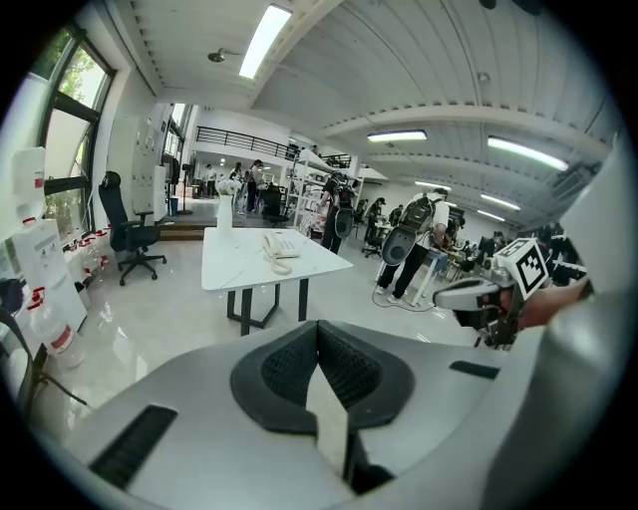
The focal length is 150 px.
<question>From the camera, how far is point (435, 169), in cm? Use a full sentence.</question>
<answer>From the viewpoint of this photo, point (435, 169) is 364.8 centimetres away.</answer>
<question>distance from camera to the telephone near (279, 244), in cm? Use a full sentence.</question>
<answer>Looking through the camera, the telephone near (279, 244) is about 76.1 centimetres away.</answer>
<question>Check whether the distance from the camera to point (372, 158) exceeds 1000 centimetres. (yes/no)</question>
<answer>no</answer>
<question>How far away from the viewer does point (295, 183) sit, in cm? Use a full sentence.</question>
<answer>From the viewpoint of this photo, point (295, 183) is 369.0 centimetres away.</answer>
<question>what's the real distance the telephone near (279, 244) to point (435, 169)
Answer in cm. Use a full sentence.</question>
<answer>As the crow flies, the telephone near (279, 244) to point (435, 169) is 545.7 centimetres.</answer>
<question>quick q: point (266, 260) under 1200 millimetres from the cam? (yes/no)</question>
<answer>yes</answer>
